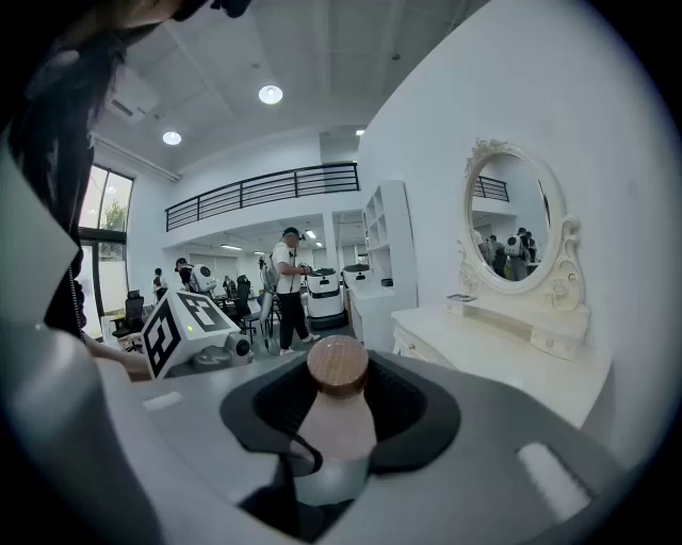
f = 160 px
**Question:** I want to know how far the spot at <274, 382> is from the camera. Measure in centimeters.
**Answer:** 6.5

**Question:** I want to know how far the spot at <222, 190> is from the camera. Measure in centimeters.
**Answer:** 376.4

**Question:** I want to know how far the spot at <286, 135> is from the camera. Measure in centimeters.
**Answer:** 367.5

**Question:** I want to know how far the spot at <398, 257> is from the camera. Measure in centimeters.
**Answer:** 149.7

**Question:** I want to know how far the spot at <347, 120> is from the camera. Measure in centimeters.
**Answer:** 341.4

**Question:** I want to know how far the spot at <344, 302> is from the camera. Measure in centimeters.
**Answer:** 289.8

